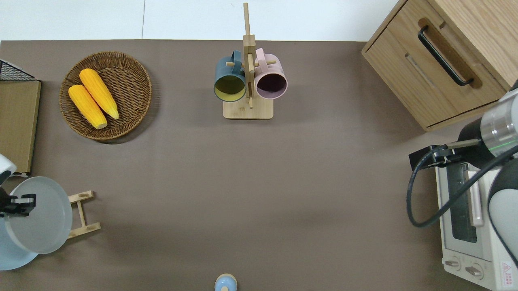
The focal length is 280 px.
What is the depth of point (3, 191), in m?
0.529
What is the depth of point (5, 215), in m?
0.594
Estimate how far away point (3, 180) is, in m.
0.491
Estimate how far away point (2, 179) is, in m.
0.488
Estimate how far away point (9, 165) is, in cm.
49.0
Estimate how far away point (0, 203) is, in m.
0.516
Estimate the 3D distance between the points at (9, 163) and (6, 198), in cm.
9.0
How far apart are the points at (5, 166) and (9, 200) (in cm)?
9.8
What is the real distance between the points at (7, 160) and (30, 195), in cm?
11.7
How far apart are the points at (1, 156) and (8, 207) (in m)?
0.125
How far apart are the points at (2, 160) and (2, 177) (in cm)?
3.0
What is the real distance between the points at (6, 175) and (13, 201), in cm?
9.6
